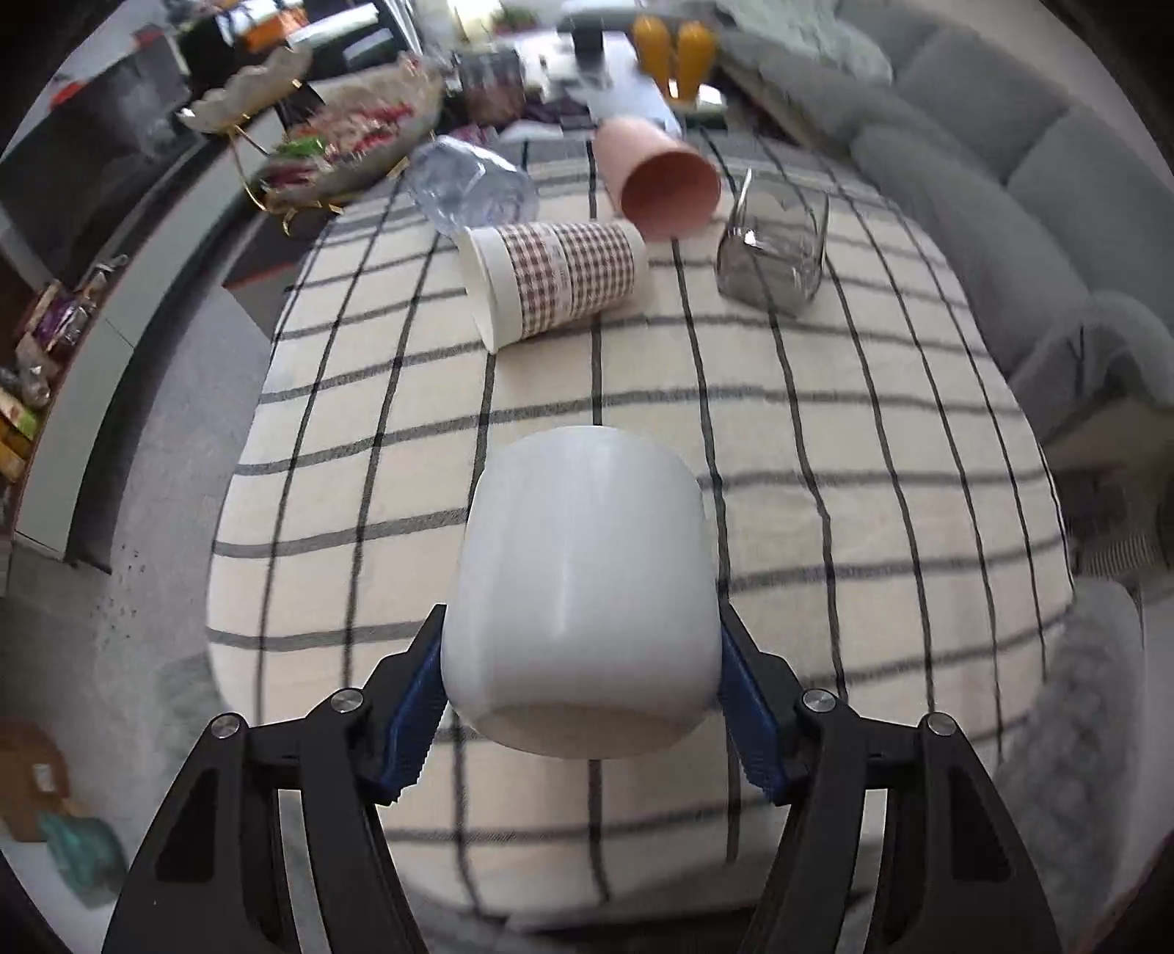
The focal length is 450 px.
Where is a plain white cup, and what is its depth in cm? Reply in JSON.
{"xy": [580, 643], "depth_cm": 7.7}
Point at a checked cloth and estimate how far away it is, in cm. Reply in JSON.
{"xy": [862, 452], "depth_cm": 21.3}
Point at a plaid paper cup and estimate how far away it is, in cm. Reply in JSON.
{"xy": [536, 276], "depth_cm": 19.6}
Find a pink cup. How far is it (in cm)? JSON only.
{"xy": [662, 183], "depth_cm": 24.8}
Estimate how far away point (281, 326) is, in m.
0.270
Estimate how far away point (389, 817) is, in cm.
15.9
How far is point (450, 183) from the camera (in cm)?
24.5
